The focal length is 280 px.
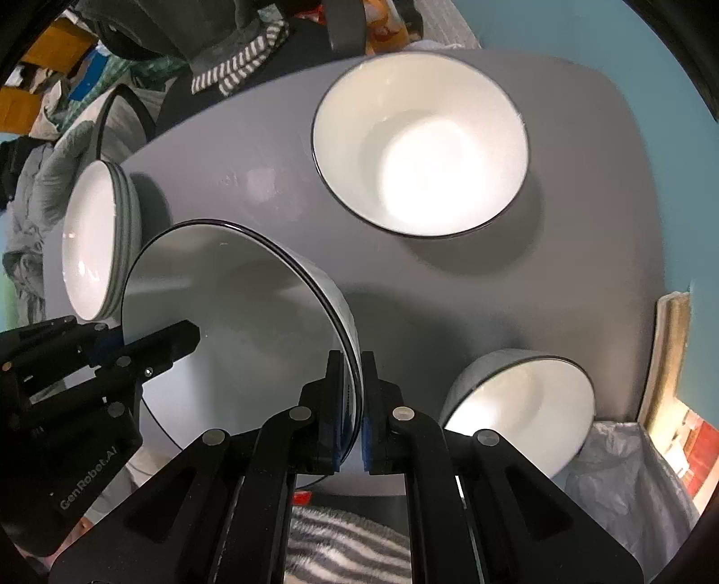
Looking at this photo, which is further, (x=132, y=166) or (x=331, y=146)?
(x=132, y=166)

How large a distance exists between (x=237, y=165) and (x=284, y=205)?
2.34 inches

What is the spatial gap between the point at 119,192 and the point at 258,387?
8.29 inches

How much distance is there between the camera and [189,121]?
0.656 ft

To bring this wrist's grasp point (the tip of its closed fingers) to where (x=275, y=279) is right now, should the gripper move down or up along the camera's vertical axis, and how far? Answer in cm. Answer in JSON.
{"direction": "up", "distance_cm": 4.2}

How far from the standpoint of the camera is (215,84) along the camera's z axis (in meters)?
0.414

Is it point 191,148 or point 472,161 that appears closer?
point 472,161

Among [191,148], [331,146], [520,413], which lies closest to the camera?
[331,146]

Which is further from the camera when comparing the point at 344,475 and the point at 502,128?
the point at 344,475

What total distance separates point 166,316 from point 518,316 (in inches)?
8.44

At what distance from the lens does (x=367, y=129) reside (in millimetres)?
151

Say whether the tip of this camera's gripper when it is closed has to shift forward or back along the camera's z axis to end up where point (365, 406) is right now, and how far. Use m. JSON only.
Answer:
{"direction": "back", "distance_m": 0.045}

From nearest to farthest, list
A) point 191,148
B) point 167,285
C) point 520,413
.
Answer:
1. point 167,285
2. point 520,413
3. point 191,148

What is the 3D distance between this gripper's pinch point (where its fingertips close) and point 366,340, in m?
0.064

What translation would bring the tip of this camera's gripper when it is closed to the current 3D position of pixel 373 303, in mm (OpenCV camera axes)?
(16, -28, 59)

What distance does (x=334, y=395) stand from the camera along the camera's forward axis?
0.085 meters

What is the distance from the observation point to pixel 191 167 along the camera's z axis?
204mm

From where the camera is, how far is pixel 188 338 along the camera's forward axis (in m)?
0.119

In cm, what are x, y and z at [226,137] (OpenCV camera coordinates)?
(-10.3, -13.1, 19.4)

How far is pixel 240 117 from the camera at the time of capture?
0.190m

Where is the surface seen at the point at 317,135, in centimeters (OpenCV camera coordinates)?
(-1.5, -7.9, 12.5)

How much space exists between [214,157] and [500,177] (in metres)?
0.217

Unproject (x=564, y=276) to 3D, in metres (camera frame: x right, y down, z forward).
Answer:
(0.158, -0.011, 0.156)

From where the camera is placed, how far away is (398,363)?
7.45 inches

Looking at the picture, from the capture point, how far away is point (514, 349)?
0.166 m

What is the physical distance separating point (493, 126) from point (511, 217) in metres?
0.069

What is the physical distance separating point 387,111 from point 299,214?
9.4 cm
